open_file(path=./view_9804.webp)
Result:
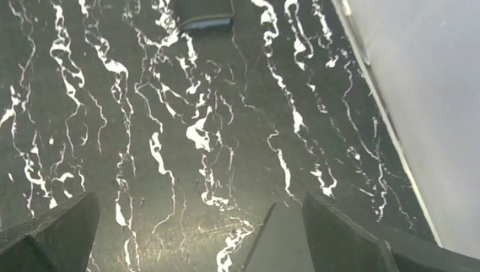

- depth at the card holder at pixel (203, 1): 19.3in
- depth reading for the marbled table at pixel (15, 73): 17.1in
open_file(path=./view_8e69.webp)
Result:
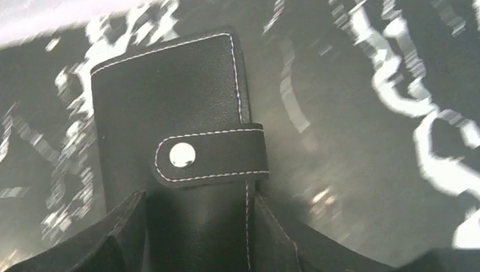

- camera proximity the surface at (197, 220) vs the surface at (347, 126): the surface at (197, 220)
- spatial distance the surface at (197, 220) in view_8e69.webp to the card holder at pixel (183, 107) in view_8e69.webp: 1.7in
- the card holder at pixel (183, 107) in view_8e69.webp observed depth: 5.6in
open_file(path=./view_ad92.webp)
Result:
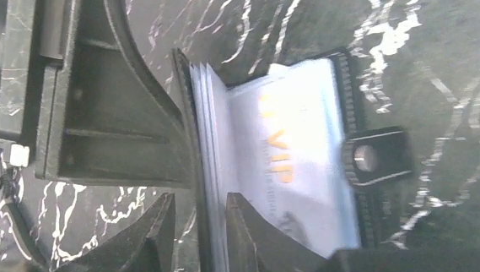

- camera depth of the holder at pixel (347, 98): 6.9in
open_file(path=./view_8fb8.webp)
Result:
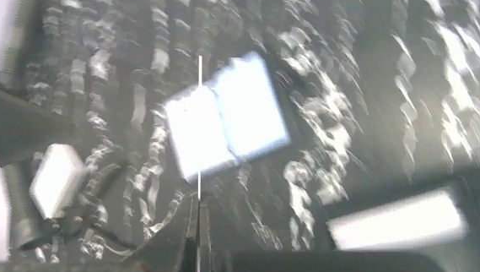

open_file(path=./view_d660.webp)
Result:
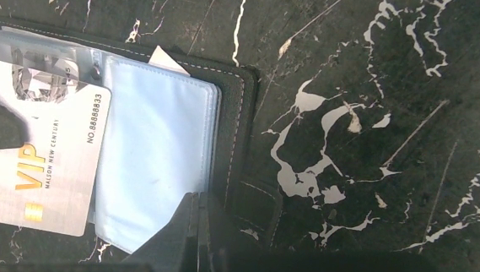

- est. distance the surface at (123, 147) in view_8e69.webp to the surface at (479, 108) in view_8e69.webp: 6.1in
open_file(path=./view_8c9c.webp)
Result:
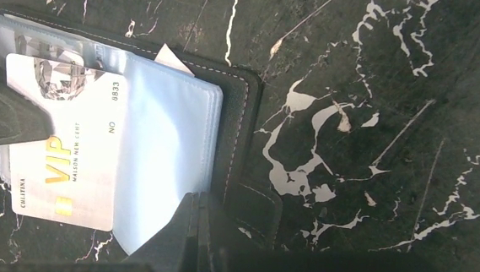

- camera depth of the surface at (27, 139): 6.3in
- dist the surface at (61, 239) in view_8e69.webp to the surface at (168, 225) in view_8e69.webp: 2.8in
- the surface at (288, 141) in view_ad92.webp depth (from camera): 7.0in
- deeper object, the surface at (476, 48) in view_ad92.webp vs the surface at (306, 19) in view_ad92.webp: the surface at (306, 19) in view_ad92.webp
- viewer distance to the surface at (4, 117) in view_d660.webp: 6.1in
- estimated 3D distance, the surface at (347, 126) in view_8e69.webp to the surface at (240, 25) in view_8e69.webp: 2.8in
